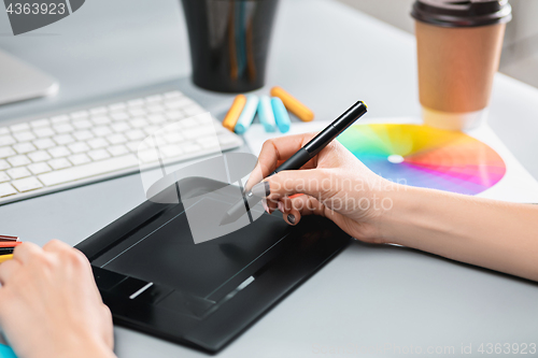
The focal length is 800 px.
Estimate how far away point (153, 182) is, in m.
0.70
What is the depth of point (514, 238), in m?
0.60
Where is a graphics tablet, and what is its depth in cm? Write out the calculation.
Location: (203, 271)
Endpoints: (96, 277), (348, 241)
Apparent span = √((348 − 96)² + (277 − 241)²) = 255 px
True span ≈ 19.1 cm
Depth = focal length × true span / apparent span = 800 × 19.1 / 255 = 59.9 cm
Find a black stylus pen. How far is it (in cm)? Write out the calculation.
Location: (300, 157)
Endpoints: (221, 224), (365, 104)
Apparent span = √((365 − 221)² + (224 − 104)²) = 187 px
True span ≈ 15.2 cm
Depth = focal length × true span / apparent span = 800 × 15.2 / 187 = 65.0 cm
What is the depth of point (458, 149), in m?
0.76
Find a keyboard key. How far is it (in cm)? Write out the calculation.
Location: (88, 170)
Endpoints: (41, 181), (137, 160)
Apparent span = √((137 − 41)² + (181 − 160)²) = 98 px
True span ≈ 8.7 cm
Depth = focal length × true span / apparent span = 800 × 8.7 / 98 = 71.0 cm
